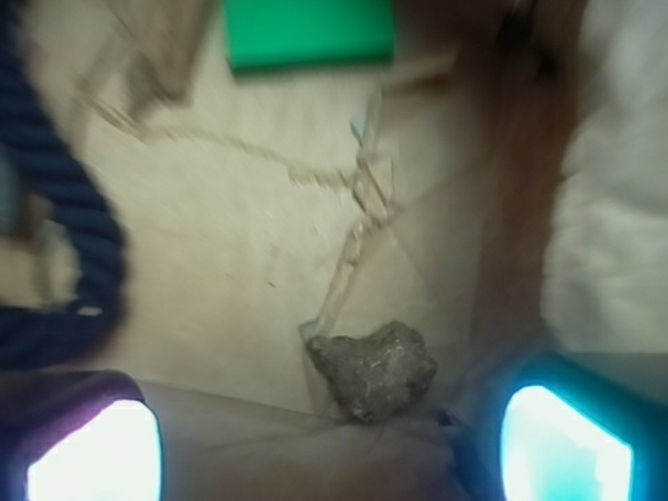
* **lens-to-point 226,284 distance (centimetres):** 17
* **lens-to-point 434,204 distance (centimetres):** 18
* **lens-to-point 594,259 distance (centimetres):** 8
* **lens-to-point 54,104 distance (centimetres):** 16
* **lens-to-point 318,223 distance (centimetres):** 17
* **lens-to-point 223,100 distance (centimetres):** 17
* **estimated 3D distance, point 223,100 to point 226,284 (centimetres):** 7
